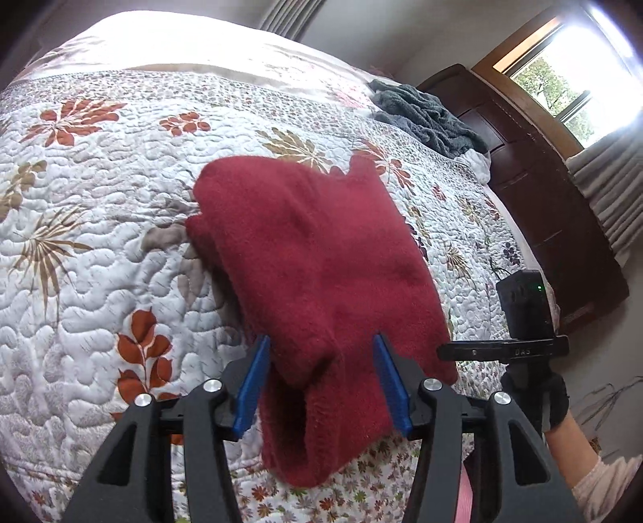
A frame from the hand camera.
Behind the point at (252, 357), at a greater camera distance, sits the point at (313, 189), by one hundred thirty millimetres.
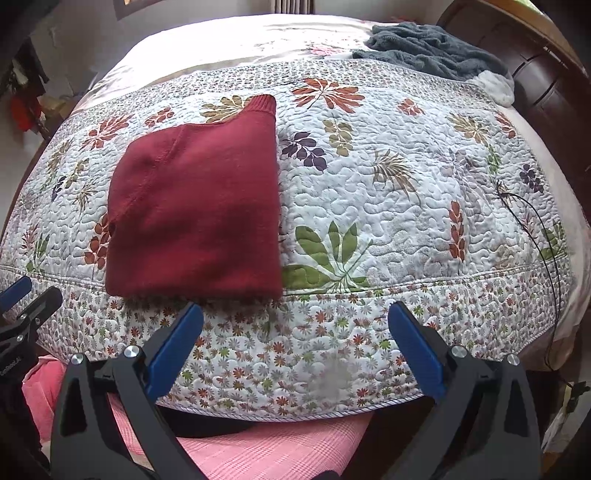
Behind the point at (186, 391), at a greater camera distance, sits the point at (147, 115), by two hundred millimetres.
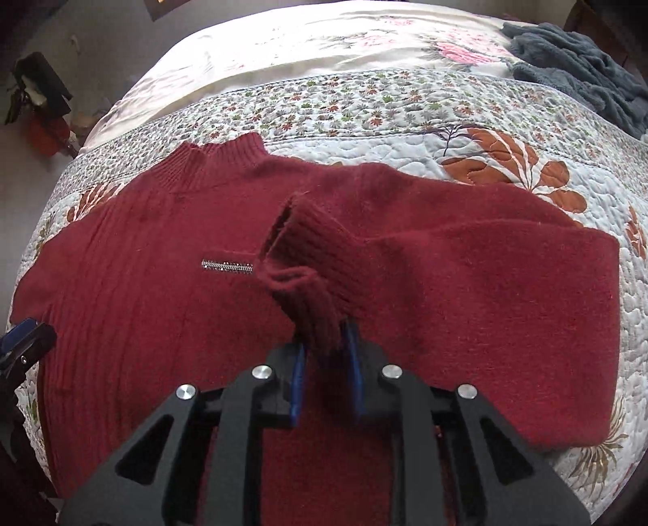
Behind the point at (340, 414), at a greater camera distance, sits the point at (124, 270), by sixty-six millimetres.
